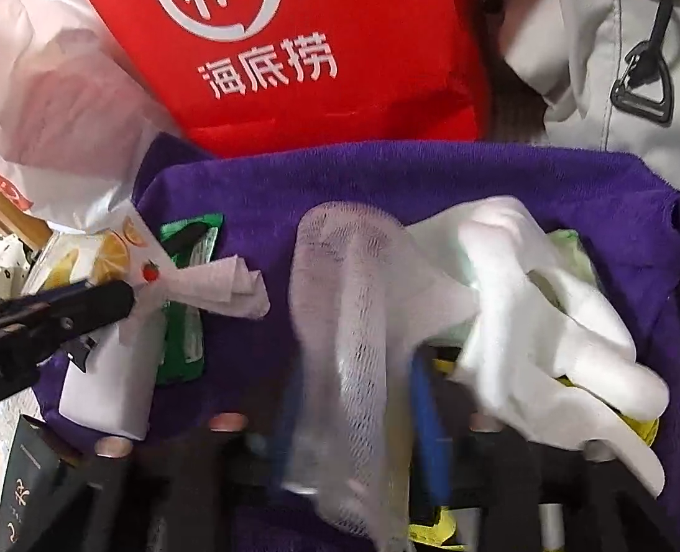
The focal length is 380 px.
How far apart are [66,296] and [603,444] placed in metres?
0.19

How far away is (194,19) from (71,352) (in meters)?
0.21

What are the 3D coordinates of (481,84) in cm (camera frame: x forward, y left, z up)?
(18.1, -7.7, 10.5)

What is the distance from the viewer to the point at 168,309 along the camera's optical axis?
0.23 m

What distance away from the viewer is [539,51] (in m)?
0.15

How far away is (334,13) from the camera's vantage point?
0.497 ft

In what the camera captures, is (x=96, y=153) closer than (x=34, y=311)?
No

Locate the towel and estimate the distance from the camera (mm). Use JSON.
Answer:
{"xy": [473, 178], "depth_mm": 187}

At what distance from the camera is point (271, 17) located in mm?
161

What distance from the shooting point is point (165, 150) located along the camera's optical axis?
11.07 inches

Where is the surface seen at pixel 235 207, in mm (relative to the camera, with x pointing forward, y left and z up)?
(257, 73, 47)

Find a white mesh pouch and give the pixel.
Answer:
[349,303]

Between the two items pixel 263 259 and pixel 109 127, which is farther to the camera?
pixel 109 127

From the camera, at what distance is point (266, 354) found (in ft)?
0.65

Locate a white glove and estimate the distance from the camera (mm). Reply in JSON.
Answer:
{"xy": [536, 303], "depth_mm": 106}

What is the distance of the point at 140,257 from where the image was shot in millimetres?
168

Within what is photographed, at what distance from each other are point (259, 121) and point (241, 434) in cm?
21.2

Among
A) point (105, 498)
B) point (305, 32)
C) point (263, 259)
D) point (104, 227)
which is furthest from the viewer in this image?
point (104, 227)

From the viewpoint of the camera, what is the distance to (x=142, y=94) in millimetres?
271

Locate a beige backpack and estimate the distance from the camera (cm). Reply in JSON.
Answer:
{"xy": [610, 17], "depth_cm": 11.4}

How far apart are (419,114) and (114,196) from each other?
0.26m
